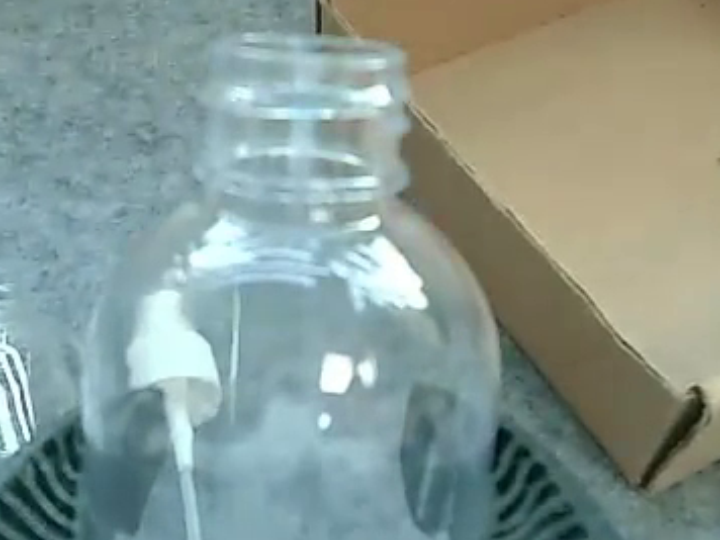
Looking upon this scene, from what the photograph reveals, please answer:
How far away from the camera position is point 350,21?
25.7 cm

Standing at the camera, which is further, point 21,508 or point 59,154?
point 59,154

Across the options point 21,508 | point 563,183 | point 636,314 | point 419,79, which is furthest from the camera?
point 419,79

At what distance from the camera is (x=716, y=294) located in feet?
0.790

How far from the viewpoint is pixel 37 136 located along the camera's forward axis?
27.2 centimetres

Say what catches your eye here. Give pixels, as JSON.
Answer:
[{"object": "clear bottle", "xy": [298, 312]}]

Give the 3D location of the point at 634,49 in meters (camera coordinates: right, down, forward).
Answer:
(0.088, -0.071, 0.301)

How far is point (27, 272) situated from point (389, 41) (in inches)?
4.89

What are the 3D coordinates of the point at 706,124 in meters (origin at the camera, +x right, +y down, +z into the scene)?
(0.103, -0.044, 0.280)

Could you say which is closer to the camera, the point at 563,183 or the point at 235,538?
the point at 235,538

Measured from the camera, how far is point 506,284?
0.215 metres

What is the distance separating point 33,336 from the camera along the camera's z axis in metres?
0.215

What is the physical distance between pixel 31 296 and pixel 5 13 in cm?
13.1

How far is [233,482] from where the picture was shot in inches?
4.91

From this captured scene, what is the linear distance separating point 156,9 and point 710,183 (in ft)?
0.620

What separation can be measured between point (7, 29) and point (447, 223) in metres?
0.178

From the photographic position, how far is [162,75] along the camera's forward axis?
0.957 ft

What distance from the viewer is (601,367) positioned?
0.191 meters
